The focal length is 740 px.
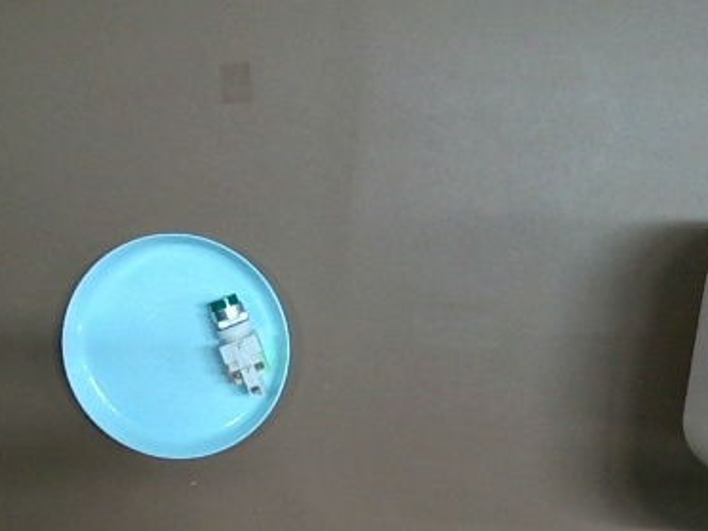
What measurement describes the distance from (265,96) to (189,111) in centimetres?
6.1

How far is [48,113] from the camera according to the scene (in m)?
0.573

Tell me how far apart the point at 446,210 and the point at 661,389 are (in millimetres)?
229

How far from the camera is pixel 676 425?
624mm

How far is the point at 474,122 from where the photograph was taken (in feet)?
1.957

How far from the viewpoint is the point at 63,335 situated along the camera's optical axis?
1.875 ft

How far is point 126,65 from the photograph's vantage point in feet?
1.886

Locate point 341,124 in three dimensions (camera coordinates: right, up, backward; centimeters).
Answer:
(-1.1, 10.8, -59.0)

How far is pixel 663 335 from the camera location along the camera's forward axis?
618 millimetres

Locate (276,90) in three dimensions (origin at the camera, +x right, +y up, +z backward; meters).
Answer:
(-0.061, 0.134, -0.584)

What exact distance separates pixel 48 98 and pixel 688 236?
51.4cm

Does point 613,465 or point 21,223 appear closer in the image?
point 21,223

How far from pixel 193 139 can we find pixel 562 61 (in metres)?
0.288

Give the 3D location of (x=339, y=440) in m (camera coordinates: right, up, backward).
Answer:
(-0.012, -0.146, -0.608)

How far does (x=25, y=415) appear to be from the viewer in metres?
0.588

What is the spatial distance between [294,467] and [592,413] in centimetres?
25.0

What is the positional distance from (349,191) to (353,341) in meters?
0.120

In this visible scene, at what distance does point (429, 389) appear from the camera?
0.610 m

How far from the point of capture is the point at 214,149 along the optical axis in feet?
1.916

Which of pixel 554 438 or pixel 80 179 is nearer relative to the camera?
pixel 80 179
